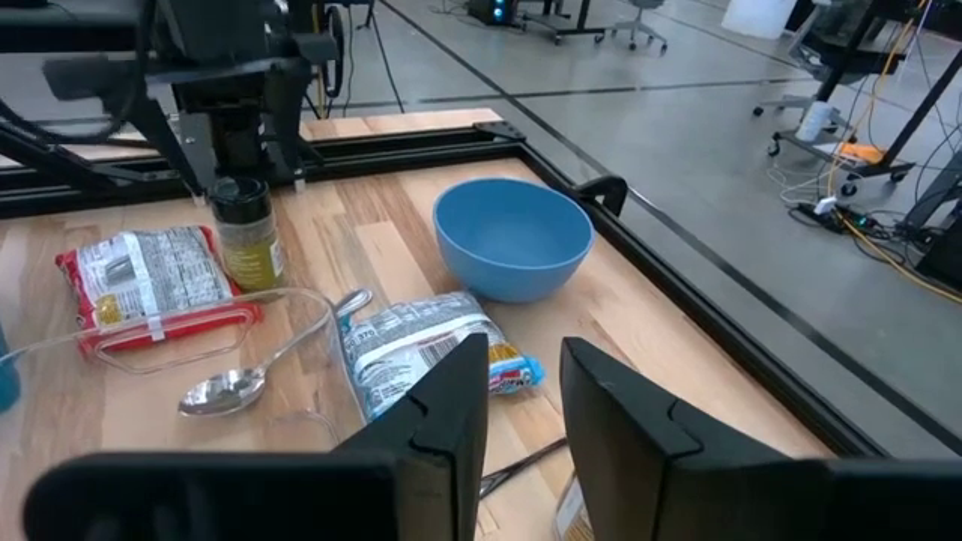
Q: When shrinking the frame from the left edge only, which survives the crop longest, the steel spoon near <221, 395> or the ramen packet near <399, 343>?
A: the ramen packet
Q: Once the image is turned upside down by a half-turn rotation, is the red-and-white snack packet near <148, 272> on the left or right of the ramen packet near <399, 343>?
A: right
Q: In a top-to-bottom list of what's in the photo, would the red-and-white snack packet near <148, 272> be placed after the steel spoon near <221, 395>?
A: no
